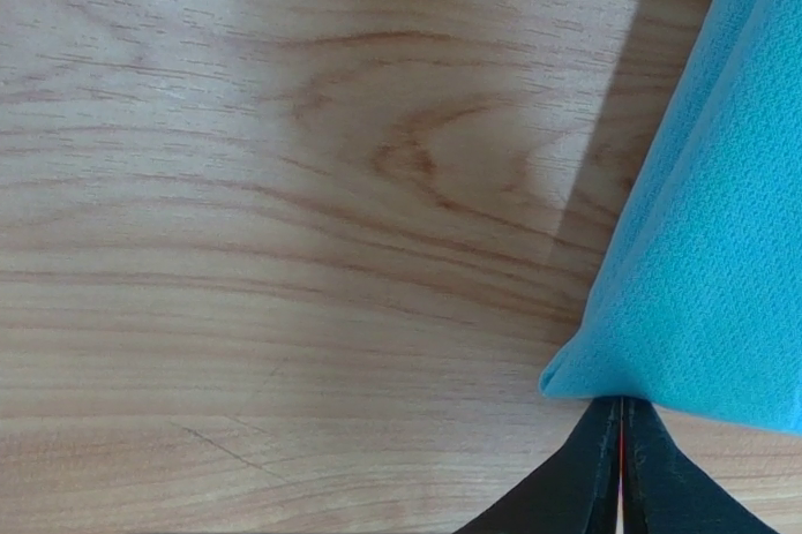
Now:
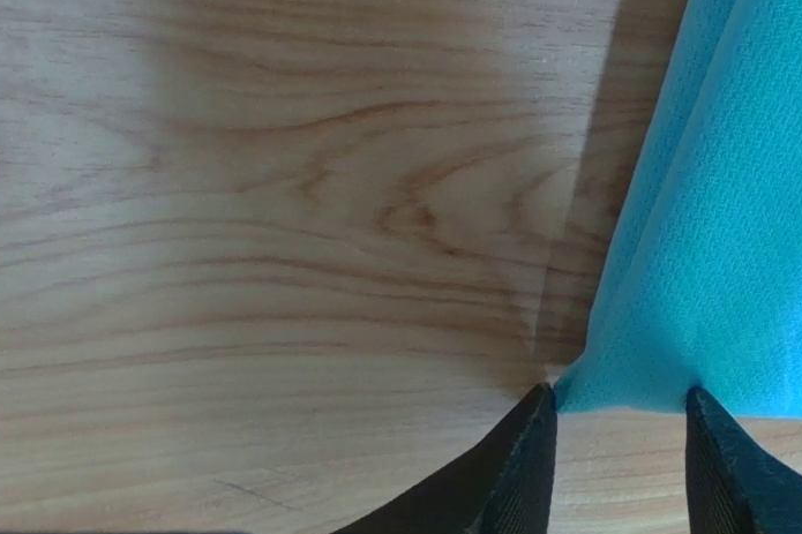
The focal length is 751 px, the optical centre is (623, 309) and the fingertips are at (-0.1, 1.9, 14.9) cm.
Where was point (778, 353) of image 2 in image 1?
[789, 362]
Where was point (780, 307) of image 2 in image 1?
[797, 310]
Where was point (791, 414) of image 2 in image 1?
[793, 430]
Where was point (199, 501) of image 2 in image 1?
[151, 442]
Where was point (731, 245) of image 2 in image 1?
[747, 235]
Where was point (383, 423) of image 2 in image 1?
[357, 384]
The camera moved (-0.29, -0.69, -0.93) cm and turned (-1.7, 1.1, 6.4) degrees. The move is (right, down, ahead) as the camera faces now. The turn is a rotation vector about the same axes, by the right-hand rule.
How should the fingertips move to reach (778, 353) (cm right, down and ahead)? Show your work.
Same point in image 1: (789, 362)
Lens distortion: small
Without the rotation = (789, 362) rotated by (1.7, -1.1, -6.4) degrees = (777, 322)
Disparity in y = 322 − 353 = -31 px
Pixels from centre = 322 − 309 = 13 px
Depth = (focal length × move down − pixels from centre × move ahead) ÷ disparity = (751 × (-0.69) − 13 × (-0.93)) ÷ (-31) = (-518.19 − (-12.09)) ÷ (-31) = -506.1 ÷ (-31) = 16.3 cm
Right of the camera = (x − centre x) × depth ÷ focal length = (778 − 623) × 16.3 ÷ 751 = 3.4 cm
Down from the camera = (y − centre y) × depth ÷ focal length = (353 − 309) × 16.3 ÷ 751 = 1.0 cm
Offset = (right, down, depth) − fingertips = (3.4, 1.0, 16.3) − (-0.1, 1.9, 14.9) = (3.5, -0.9, 1.4) cm
Is that point where the fingertips would close? no
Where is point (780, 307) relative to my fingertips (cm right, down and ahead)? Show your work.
Same point in image 1: (797, 310)
Lens distortion: small
Without the rotation = (797, 310) rotated by (1.7, -1.1, -6.4) degrees = (780, 269)
Disparity in y = 269 − 307 = -38 px
Pixels from centre = 269 − 309 = -40 px
Depth = (focal length × move down − pixels from centre × move ahead) ÷ disparity = (751 × (-0.69) − (-40) × (-0.93)) ÷ (-38) = (-518.19 − 37.2) ÷ (-38) = -555.39 ÷ (-38) = 14.6 cm
Right of the camera = (x − centre x) × depth ÷ focal length = (780 − 623) × 14.6 ÷ 751 = 3.1 cm
Down from the camera = (y − centre y) × depth ÷ focal length = (307 − 309) × 14.6 ÷ 751 = 0.0 cm
Offset = (right, down, depth) − fingertips = (3.1, 0.0, 14.6) − (-0.1, 1.9, 14.9) = (3.2, -1.9, -0.3) cm
Is that point where the fingertips would close? maybe
